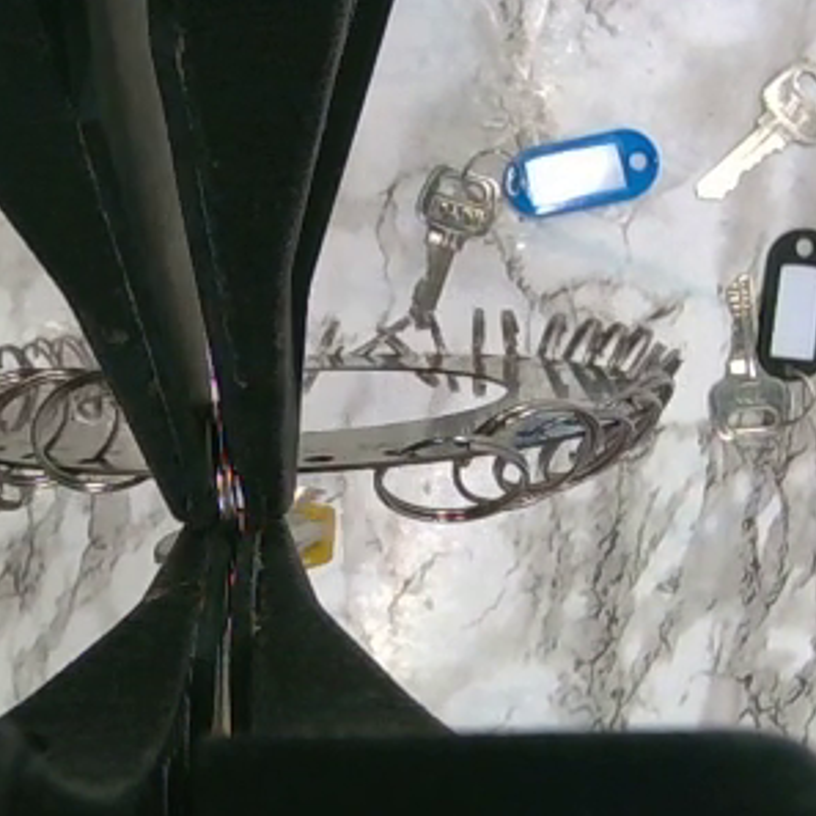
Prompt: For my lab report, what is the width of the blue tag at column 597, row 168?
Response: Approx. 22 mm.

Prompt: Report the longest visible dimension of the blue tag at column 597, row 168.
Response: Approx. 50 mm.

